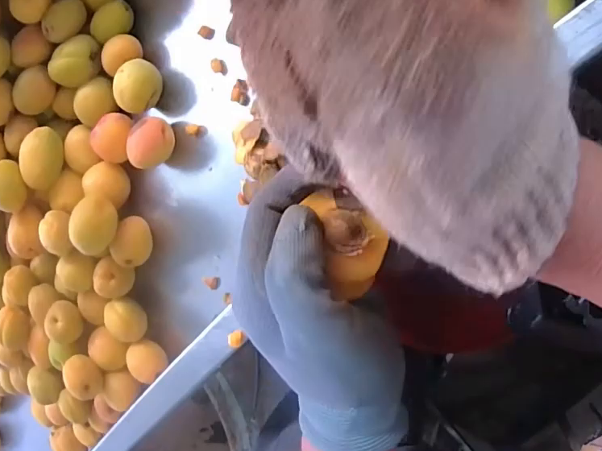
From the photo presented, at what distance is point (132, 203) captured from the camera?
42.4 centimetres

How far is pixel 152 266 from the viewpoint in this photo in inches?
16.76

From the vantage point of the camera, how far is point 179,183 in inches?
15.48

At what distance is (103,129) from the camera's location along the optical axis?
15.19 inches

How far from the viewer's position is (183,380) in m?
0.358

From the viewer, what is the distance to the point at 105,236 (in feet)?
1.241
